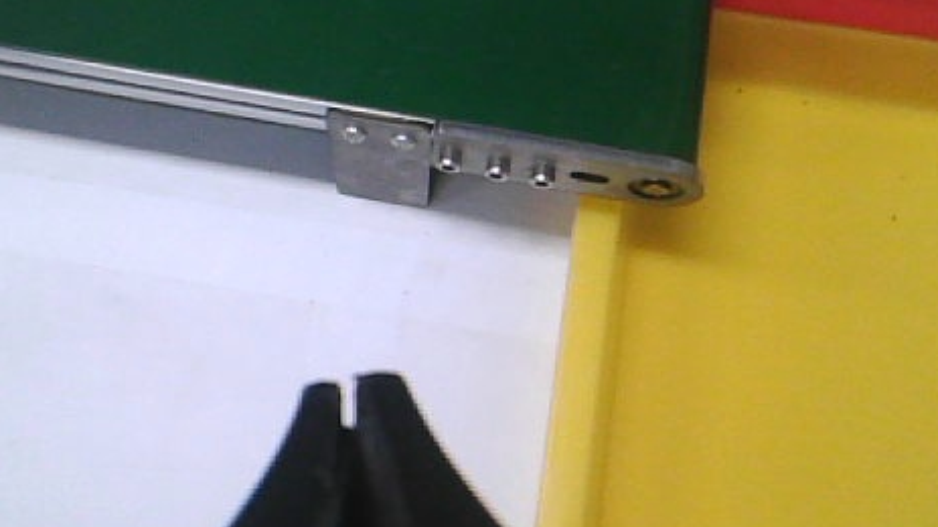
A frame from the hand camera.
Give me the in-plane correction for aiming the gripper at the yellow tray @ (772,493). Reply in plain English. -> Roughly 13.1 cm right and 12.9 cm down.
Determine the axial distance between the fingertips and the yellow tray @ (772,493). Reply in plain English. -> The yellow tray @ (772,493): 16.0 cm.
